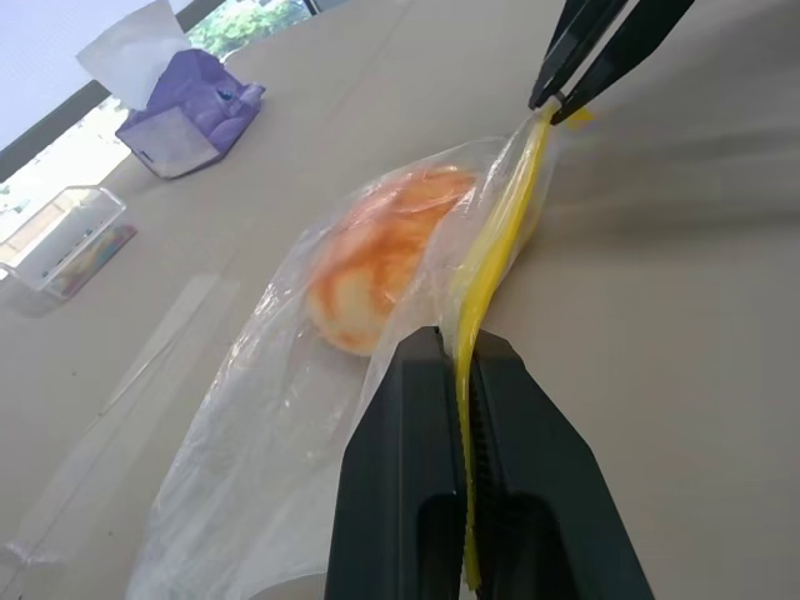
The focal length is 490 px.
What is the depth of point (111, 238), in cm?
41.8
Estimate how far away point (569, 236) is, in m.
0.20
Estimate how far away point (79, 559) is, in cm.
20.7
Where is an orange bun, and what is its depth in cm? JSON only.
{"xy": [368, 261], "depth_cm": 19.8}
